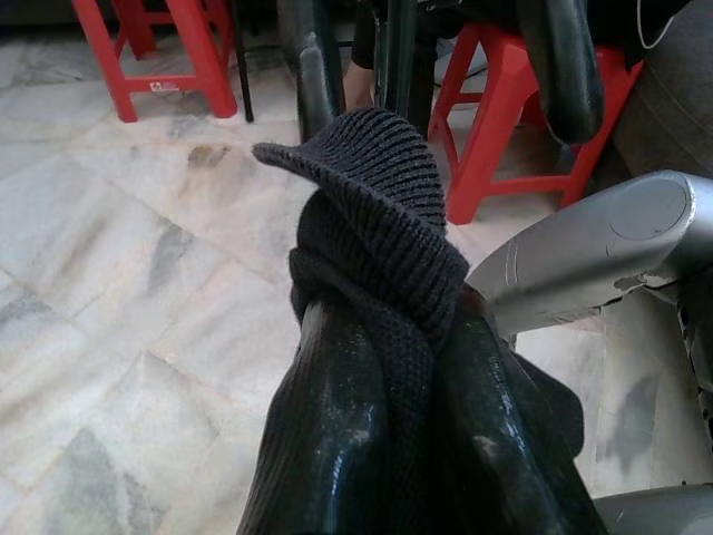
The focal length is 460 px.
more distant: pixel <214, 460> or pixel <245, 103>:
Pixel <245, 103>.
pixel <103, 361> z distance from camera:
36.8 inches.
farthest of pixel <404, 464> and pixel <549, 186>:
Pixel <549, 186>.
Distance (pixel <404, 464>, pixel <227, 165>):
49.9 inches.
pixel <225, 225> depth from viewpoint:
44.3 inches.
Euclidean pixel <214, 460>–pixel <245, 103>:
38.2 inches.
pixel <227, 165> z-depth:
48.5 inches.
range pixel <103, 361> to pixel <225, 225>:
16.1 inches.
